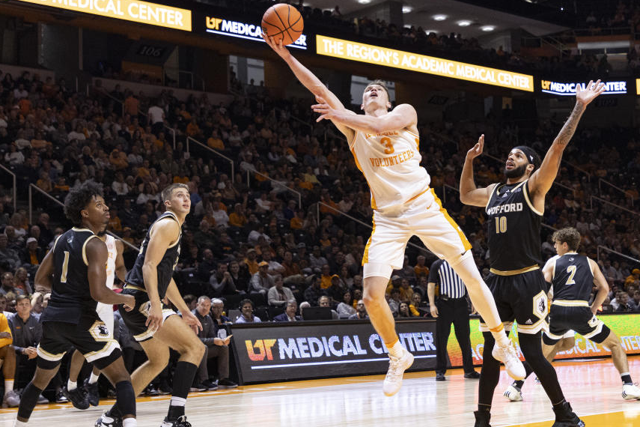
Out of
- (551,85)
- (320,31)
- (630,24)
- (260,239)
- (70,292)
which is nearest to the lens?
(70,292)

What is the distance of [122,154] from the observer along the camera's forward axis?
16.8m

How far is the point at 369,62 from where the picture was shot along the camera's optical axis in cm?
2103

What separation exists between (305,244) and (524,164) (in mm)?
11504

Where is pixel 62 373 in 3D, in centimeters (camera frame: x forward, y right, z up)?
(1000, -326, -202)

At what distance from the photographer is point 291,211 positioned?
18.4 m

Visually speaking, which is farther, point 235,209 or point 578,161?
point 578,161

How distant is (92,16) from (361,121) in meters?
12.2

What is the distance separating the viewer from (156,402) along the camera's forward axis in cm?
943

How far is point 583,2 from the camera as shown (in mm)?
33323

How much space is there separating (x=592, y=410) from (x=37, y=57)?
18.7 m

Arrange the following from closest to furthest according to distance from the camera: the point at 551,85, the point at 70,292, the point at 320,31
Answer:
the point at 70,292 → the point at 320,31 → the point at 551,85

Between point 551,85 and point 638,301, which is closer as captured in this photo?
point 638,301

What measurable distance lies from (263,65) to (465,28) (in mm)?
8146

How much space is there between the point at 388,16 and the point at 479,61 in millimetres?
4984

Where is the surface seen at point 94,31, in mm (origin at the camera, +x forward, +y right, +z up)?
(23357, -6624, 5335)

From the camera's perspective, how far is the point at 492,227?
5.87m

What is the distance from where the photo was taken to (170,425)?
233 inches

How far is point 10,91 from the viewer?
17555 millimetres

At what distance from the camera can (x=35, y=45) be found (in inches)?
853

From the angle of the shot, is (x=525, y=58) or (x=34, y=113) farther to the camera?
(x=525, y=58)

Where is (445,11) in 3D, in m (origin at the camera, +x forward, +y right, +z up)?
(28.51, 4.47, 7.22)

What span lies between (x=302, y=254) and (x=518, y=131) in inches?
617
